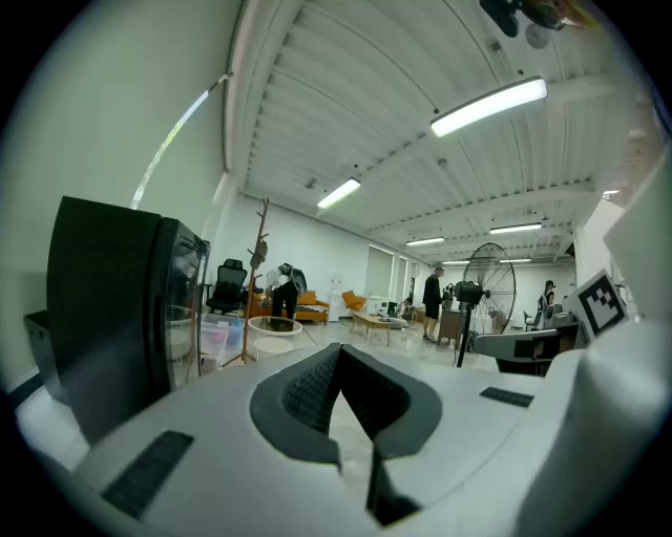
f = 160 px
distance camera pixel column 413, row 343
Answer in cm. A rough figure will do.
292 centimeters
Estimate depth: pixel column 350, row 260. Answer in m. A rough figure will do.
4.82 meters
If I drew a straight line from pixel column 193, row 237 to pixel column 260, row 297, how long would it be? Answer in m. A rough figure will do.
2.96 meters
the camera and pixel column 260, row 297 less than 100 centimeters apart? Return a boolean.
false
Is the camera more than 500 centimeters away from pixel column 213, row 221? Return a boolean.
false
